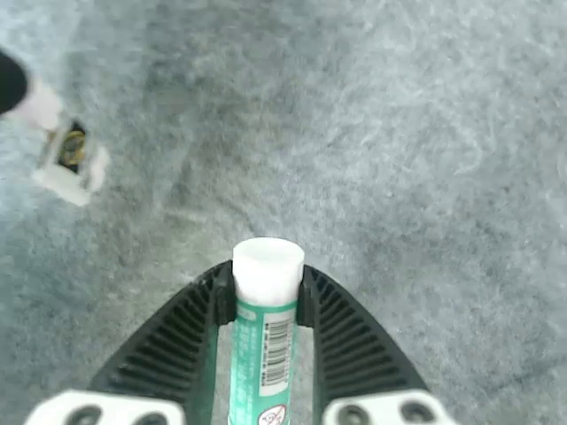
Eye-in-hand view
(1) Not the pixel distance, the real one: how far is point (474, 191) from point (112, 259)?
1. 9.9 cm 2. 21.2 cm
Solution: 2.
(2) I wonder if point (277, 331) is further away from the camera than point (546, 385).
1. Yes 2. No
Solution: 2.
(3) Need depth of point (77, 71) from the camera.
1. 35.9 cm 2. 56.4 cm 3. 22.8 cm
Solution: 3.
